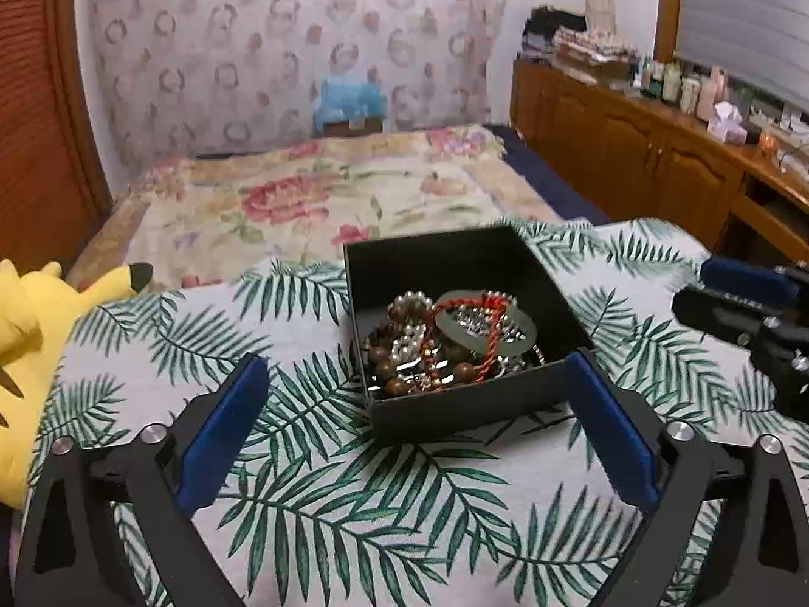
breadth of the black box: 13 cm.
